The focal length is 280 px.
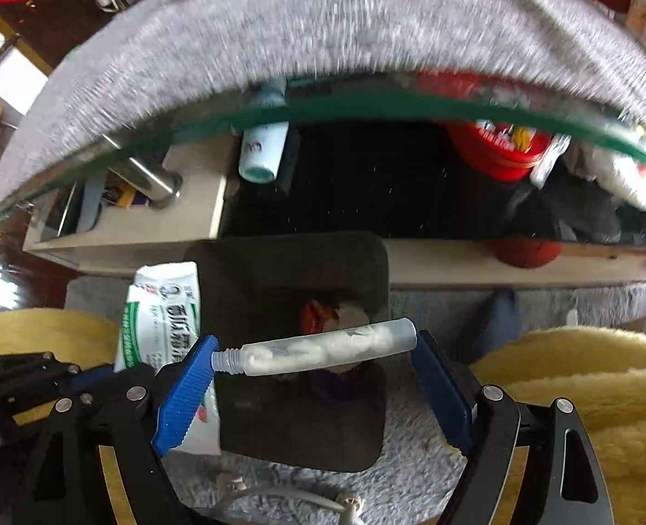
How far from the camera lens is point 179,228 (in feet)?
0.894

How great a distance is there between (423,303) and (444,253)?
0.094m

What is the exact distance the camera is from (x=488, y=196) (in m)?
0.238

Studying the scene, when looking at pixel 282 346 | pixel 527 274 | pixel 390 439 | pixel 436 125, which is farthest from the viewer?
pixel 390 439

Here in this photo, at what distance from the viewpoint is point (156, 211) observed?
0.284 m

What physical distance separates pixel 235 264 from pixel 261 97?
176mm

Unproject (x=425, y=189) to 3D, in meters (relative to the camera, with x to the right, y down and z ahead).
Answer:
(0.097, -0.069, 0.249)

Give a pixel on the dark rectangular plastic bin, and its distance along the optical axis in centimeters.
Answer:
[294, 282], 22.4 centimeters

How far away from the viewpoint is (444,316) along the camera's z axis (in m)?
0.404

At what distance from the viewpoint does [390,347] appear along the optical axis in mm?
108

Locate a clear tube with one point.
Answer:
(327, 349)

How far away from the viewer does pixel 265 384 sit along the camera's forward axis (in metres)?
0.210

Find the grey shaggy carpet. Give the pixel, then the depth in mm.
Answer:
[418,480], 342 mm

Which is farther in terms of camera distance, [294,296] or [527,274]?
[527,274]

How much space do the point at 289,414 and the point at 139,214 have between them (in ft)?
0.922

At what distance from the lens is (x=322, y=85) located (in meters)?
0.080

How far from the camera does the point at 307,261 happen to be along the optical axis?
22.7cm

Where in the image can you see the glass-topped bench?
[359,108]

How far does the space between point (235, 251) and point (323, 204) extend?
9.2 centimetres

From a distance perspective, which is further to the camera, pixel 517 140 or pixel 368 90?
pixel 517 140

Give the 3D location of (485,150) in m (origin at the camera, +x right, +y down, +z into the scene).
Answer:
(0.147, -0.100, 0.210)
